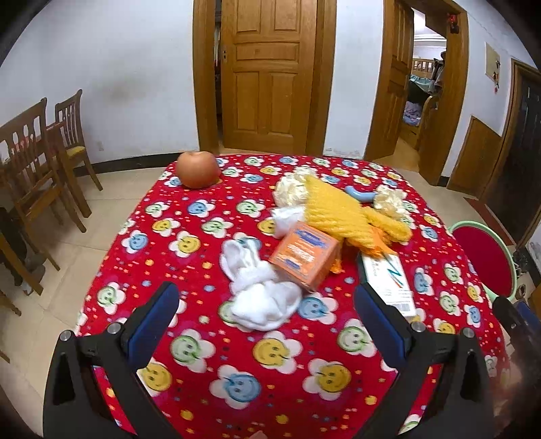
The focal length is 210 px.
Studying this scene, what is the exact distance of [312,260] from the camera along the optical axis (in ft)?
0.562

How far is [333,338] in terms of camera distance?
158 millimetres

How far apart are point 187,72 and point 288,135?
0.983 metres

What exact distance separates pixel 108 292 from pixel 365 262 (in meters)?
0.284

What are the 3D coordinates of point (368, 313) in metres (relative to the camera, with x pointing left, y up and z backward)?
(-0.049, -0.044, -0.086)

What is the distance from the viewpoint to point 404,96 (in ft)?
5.251

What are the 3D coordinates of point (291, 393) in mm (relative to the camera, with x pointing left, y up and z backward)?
(-18, -133, -121)

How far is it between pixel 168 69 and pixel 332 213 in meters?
1.616

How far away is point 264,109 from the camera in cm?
156.8

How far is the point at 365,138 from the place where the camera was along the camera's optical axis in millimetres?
1411

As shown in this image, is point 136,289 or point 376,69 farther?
point 376,69

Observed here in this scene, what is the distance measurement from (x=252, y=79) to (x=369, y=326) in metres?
1.828

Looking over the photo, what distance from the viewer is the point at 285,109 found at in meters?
1.522

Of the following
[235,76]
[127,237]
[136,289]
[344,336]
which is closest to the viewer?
[344,336]

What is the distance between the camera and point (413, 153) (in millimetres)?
2299

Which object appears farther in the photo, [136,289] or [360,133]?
[360,133]

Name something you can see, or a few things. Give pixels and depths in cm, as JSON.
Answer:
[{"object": "white carton", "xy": [389, 277], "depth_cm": 18.3}, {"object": "apple", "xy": [197, 169], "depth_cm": 31.4}, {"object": "red smiley tablecloth", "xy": [189, 270], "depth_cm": 21.2}, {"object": "orange box", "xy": [306, 253], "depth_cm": 17.6}]

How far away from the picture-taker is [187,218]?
27.6 cm
